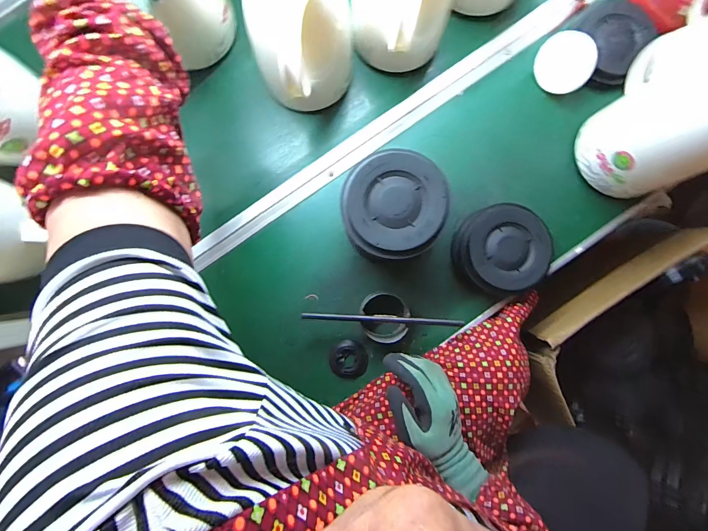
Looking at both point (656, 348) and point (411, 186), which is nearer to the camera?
point (411, 186)

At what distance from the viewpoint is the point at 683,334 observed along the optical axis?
2.965 ft

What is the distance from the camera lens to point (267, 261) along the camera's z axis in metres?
0.579

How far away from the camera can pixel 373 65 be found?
0.576 m

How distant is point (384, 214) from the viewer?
44.9 cm

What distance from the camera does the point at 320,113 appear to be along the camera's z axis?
611mm

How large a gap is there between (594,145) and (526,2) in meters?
0.367

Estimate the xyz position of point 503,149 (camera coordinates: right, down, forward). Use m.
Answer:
(0.254, -0.197, 0.579)

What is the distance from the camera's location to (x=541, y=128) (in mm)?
584

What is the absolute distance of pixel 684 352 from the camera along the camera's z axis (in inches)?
35.13

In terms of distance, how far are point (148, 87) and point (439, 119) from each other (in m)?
0.448

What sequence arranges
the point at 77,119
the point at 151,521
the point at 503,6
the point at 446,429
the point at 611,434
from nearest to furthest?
the point at 151,521 → the point at 77,119 → the point at 446,429 → the point at 503,6 → the point at 611,434

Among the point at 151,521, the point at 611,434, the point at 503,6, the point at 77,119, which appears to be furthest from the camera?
the point at 611,434

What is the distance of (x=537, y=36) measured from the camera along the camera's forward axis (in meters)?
0.601

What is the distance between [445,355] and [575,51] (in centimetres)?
52.7

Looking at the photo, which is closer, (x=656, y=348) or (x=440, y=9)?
(x=440, y=9)

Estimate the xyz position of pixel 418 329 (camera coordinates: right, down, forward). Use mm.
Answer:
(107, 108, 567)

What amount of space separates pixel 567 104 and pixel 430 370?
1.710 feet

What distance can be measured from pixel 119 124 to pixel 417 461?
0.407 meters

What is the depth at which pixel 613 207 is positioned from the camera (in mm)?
600

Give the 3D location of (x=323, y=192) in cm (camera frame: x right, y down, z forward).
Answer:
(-5.2, -12.4, 58.1)

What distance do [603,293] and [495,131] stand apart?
40.9 cm

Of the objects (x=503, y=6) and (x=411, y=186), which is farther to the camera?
(x=503, y=6)
